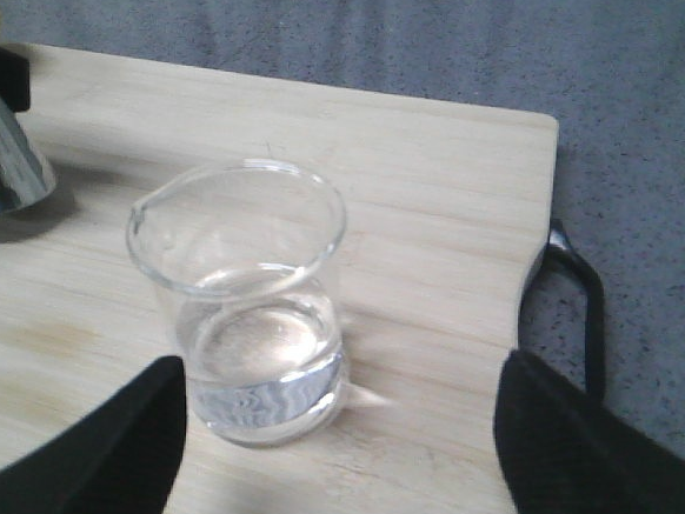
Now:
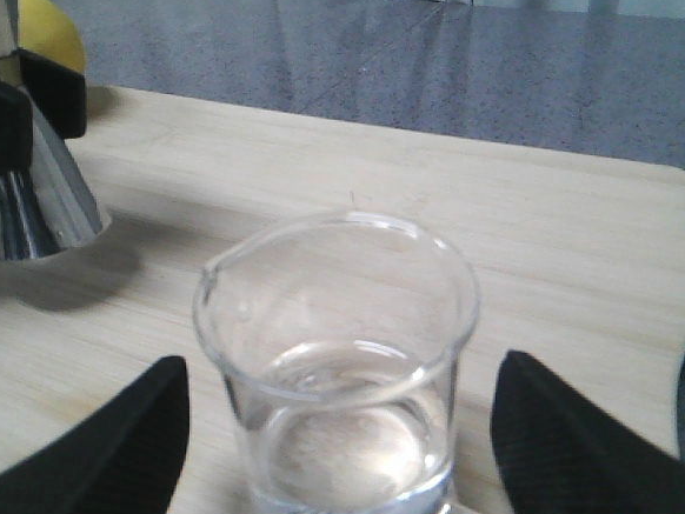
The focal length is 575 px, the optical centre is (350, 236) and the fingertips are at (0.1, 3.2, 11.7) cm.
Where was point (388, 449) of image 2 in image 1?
[291, 343]
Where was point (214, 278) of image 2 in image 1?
[141, 214]
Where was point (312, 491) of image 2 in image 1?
[233, 376]
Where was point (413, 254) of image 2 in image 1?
[298, 190]
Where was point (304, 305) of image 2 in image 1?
[218, 239]
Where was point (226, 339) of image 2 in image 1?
[156, 263]
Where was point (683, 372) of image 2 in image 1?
[531, 279]
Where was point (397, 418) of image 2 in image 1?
[299, 320]
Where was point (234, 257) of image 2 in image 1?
[157, 198]
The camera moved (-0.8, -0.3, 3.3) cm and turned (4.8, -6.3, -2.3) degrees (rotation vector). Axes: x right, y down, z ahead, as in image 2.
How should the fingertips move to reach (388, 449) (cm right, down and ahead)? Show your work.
In image 1: (291, 343)
Lens distortion: small
Without the rotation = (291, 343) rotated by (-4.8, 6.3, 2.3) degrees = (349, 392)
Disparity in y = 392 - 449 = -57 px
Pixels from centre = 392 - 236 = 156 px
Depth = (focal length × move down - pixels from centre × move ahead) / disparity = (575 × (-0.3) - 156 × 3.3) / (-57) = (-172.5 - 514.8) / (-57) = -687.3 / (-57) = 12.1 cm
Right of the camera = (x - centre x) × depth / focal length = (388 - 350) × 12.1 / 575 = 0.8 cm
Down from the camera = (y - centre y) × depth / focal length = (449 - 236) × 12.1 / 575 = 4.5 cm
Offset = (right, down, depth) - fingertips = (0.8, 4.5, 12.1) - (0.1, 3.2, 11.7) = (0.7, 1.3, 0.4) cm
Between the fingers? maybe
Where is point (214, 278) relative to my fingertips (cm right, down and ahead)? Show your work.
In image 1: (141, 214)
Lens distortion: small
Without the rotation = (141, 214) rotated by (-4.8, 6.3, 2.3) degrees = (210, 255)
Disparity in y = 255 - 278 = -23 px
Pixels from centre = 255 - 236 = 19 px
Depth = (focal length × move down - pixels from centre × move ahead) / disparity = (575 × (-0.3) - 19 × 3.3) / (-23) = (-172.5 - 62.7) / (-23) = -235.2 / (-23) = 10.2 cm
Right of the camera = (x - centre x) × depth / focal length = (214 - 350) × 10.2 / 575 = -2.4 cm
Down from the camera = (y - centre y) × depth / focal length = (278 - 236) × 10.2 / 575 = 0.7 cm
Offset = (right, down, depth) - fingertips = (-2.4, 0.7, 10.2) - (0.1, 3.2, 11.7) = (-2.5, -2.5, -1.5) cm
Between the fingers? no
